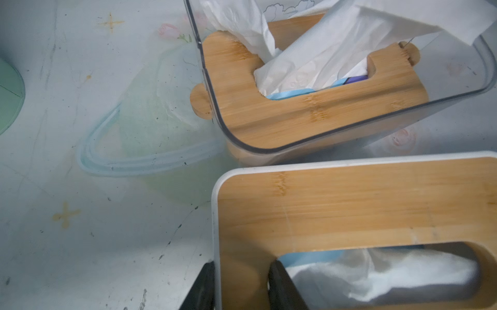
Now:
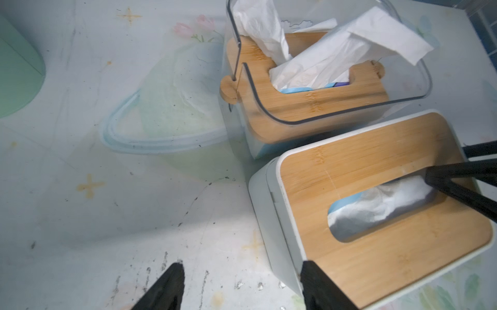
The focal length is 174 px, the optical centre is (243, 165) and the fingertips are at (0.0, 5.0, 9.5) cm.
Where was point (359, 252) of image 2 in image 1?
out of view
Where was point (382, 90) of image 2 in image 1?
[417, 81]
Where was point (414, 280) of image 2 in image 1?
out of view
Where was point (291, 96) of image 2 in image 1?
[284, 102]
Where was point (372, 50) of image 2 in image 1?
[398, 29]
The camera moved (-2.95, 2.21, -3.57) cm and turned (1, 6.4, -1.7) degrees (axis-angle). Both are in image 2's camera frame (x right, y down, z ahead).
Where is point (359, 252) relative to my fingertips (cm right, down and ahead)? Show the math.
Match in image 1: out of view, so can't triangulate
Estimated depth: about 13.7 cm
Right of the camera: about 9.2 cm
Down from the camera: about 6.4 cm
From the fingertips = (right, down, depth) - fingertips = (9.2, 6.4, 13.7) - (0.0, 5.0, 9.5) = (9.2, 1.4, 4.2) cm
Between the fingers? no
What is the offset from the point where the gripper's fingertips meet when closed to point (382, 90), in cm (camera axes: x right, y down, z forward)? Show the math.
Match in image 1: (417, 81)
Lens distortion: small
Without the rotation = (417, 81) rotated by (-1, -6.4, 1.7) degrees = (383, 97)
Parallax in y = 97 - 90 = 7 px, too small to triangulate
Estimated depth: about 19.4 cm
Right of the camera: about 15.6 cm
Down from the camera: about -7.9 cm
From the fingertips = (right, down, depth) - fingertips = (15.6, -7.9, 19.4) - (0.0, 5.0, 9.5) = (15.6, -12.9, 9.9) cm
Between the fingers? no
